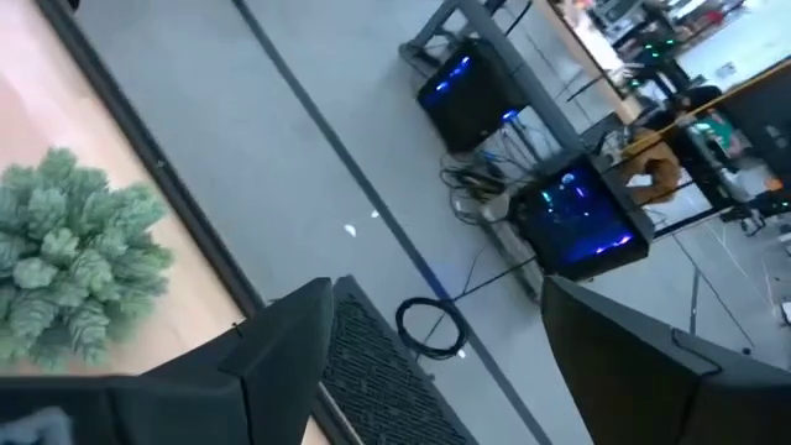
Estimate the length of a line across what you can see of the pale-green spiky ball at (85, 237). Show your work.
True span ≈ 13.4 cm
Opposite edges: (85, 168), (85, 360)
Span in the image = 360 − 168 = 192 px
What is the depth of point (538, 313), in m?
2.233
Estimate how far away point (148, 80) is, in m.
1.428
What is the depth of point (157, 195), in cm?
42.8
